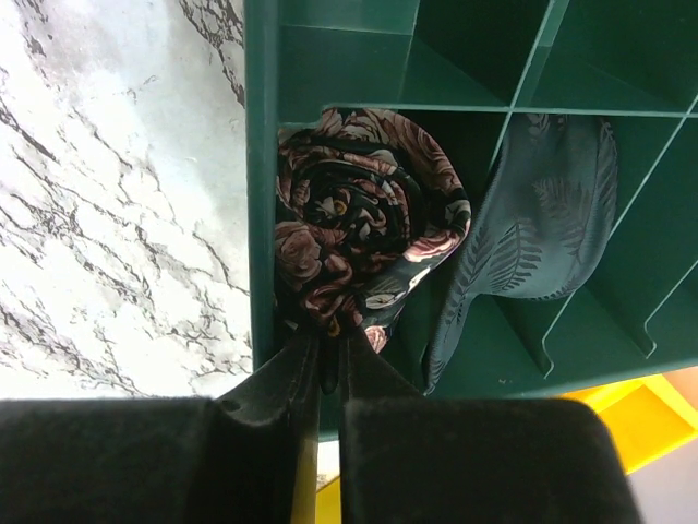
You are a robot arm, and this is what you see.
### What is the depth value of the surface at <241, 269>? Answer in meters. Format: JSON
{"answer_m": 0.203}

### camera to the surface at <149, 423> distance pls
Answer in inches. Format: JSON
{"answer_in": 1.3}

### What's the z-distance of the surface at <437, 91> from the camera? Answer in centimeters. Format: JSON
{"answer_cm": 10.7}

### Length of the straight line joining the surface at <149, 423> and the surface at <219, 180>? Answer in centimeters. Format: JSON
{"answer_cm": 14.9}

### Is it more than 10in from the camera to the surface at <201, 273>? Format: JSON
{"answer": false}

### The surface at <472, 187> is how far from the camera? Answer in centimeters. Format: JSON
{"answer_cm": 12.5}

